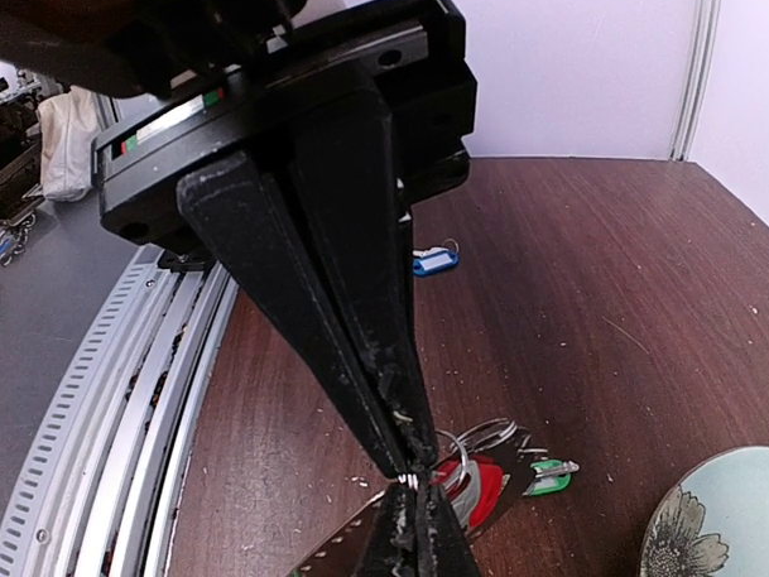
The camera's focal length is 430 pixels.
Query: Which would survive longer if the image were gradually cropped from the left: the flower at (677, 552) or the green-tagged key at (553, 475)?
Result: the flower
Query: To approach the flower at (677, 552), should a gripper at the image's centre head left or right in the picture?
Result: right
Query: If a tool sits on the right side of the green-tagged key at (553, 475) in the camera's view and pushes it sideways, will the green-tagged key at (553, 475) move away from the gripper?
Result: no
